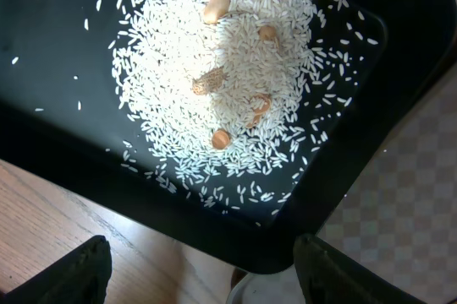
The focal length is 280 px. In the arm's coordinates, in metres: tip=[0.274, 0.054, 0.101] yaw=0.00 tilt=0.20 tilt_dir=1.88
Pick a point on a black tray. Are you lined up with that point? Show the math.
Black tray: pixel (18, 138)
Spot straight below the gripper: (208, 159)
Error right in the picture: about -0.134 m
Error up in the picture: about 0.015 m
Picture right, in the arm's axes = (cos(yaw), sin(yaw)) = (cos(0.00), sin(0.00)) = (1.000, 0.000)
Picture up, in the arm's axes = (-sin(yaw), cos(yaw)) = (0.000, 1.000)
Move = error right * picture right + error up * picture up = -0.134 * (1.000, 0.000) + 0.015 * (0.000, 1.000) = (-0.134, 0.015) m
Goal = tip + move = (0.274, 0.054) + (-0.134, 0.015) = (0.140, 0.069) m
Length of the move = sqrt((-0.134)^2 + 0.015^2) = 0.135 m
Lined up (within 0.02 m)? 0.135 >= 0.02, so no
